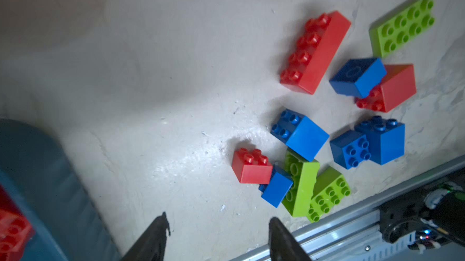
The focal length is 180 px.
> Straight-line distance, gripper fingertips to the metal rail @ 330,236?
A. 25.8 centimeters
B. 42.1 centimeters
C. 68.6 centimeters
A
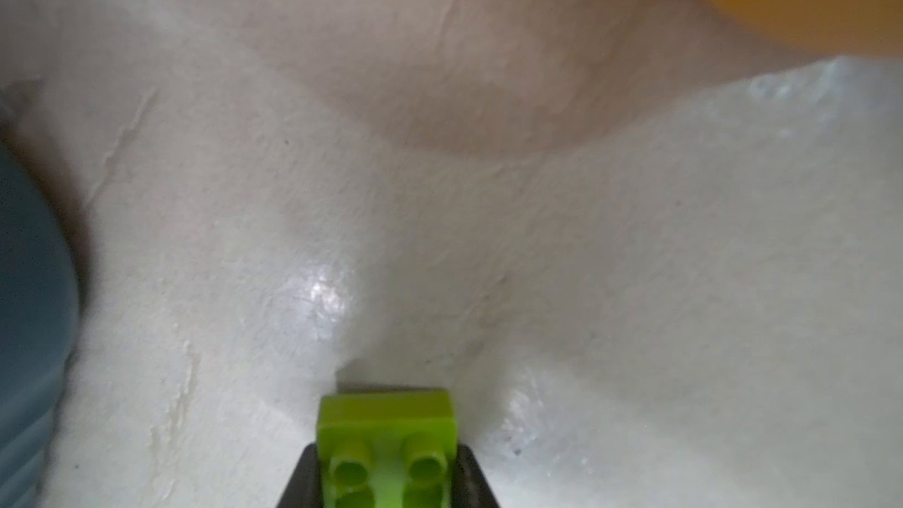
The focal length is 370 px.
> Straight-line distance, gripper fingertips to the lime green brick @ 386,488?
1.3 centimeters
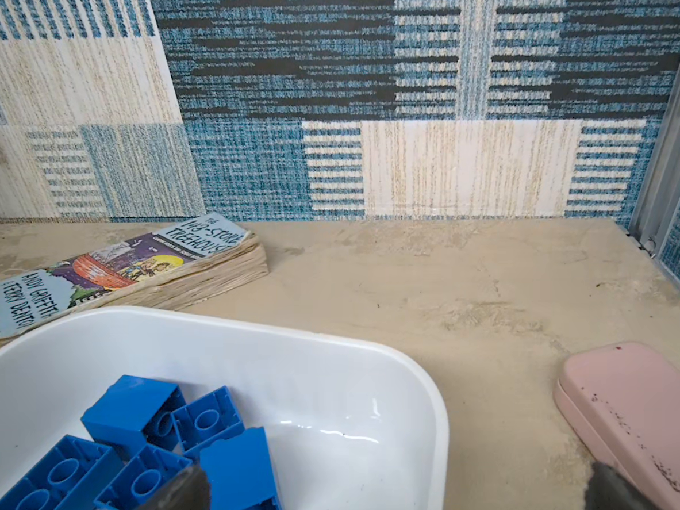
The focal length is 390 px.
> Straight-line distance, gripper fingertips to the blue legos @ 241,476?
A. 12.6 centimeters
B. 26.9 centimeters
A
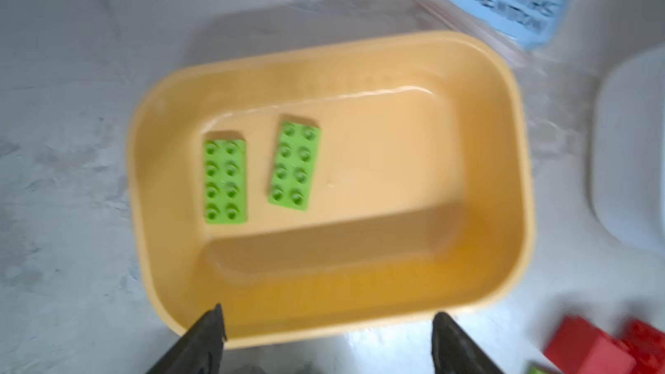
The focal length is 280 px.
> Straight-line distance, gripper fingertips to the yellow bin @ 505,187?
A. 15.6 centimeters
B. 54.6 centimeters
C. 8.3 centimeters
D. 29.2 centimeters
A
